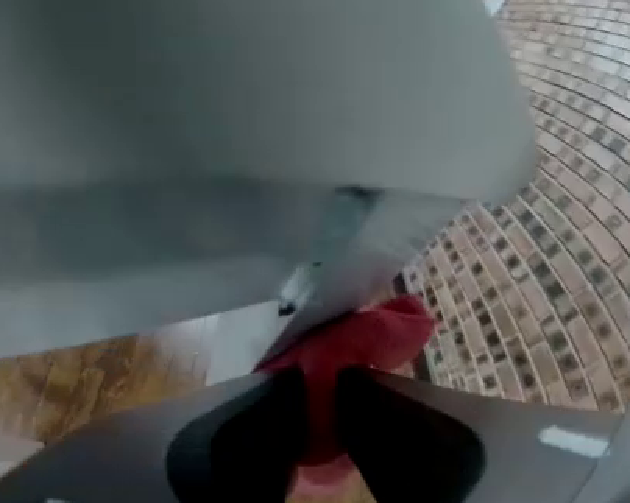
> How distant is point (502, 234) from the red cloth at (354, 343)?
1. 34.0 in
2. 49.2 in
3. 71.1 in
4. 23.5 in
1. 34.0 in
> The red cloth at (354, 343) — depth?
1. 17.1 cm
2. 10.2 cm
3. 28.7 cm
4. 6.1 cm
2. 10.2 cm
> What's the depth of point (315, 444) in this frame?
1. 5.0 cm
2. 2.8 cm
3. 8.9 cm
3. 8.9 cm
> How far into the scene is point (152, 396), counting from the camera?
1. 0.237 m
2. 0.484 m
2. 0.484 m
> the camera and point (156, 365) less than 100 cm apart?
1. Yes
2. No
1. Yes
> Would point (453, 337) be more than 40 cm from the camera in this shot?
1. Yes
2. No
1. Yes
